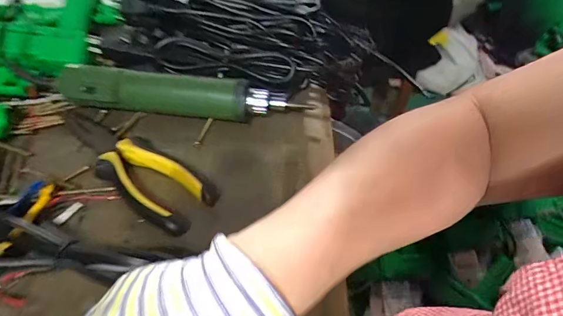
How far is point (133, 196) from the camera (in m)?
0.32
